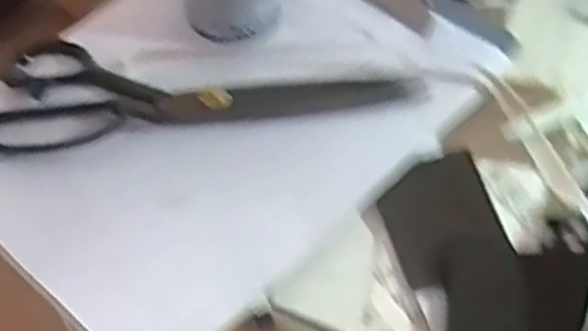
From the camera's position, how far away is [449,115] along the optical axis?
0.466m

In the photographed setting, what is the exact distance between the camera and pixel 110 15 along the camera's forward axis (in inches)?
20.44

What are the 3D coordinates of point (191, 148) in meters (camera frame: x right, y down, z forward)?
(-0.060, -0.009, 0.453)

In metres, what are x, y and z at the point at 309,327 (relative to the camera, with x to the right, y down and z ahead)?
(0.007, 0.083, 0.395)

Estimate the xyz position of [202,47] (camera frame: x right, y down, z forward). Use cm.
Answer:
(-5.7, -7.2, 49.2)

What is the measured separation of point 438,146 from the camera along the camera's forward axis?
45.6 cm

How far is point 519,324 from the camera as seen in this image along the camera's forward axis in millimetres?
398

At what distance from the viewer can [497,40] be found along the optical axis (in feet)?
1.690

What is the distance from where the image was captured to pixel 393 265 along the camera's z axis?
16.22 inches

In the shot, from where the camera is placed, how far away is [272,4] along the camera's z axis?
1.608 ft

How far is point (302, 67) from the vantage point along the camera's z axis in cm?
47.7

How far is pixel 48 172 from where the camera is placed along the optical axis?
1.462 feet
